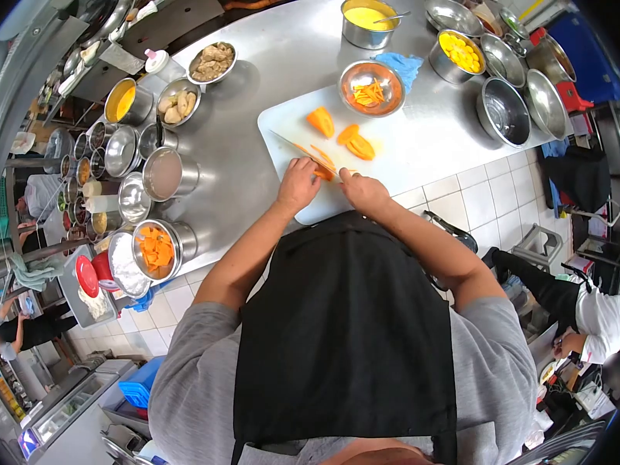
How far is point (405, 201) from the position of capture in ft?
4.40

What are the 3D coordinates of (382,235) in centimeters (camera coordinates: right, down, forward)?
(13.2, 0.4, 42.0)

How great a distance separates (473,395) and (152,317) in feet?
6.89

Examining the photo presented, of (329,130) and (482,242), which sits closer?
(329,130)

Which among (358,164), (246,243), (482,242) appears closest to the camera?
(246,243)

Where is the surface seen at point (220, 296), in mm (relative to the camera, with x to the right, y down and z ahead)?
(-145, 106, 360)

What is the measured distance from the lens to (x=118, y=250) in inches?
24.62

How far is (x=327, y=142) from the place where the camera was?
59.5 centimetres

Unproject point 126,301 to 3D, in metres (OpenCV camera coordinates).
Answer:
(-0.892, 0.335, 0.873)

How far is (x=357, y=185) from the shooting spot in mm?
497

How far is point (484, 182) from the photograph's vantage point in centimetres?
124.8

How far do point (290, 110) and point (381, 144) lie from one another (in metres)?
0.26

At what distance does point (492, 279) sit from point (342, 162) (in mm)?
449

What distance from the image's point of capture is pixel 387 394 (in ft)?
0.54

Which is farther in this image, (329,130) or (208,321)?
(329,130)

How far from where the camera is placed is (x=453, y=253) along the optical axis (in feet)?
1.22

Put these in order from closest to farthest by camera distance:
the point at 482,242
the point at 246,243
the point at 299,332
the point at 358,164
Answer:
the point at 299,332 → the point at 246,243 → the point at 358,164 → the point at 482,242

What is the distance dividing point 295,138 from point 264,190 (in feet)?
0.55

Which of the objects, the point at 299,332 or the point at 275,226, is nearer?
the point at 299,332

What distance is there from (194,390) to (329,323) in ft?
0.52

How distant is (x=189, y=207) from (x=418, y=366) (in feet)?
2.32

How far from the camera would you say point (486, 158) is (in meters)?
0.60

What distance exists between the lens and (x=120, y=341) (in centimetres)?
152.5
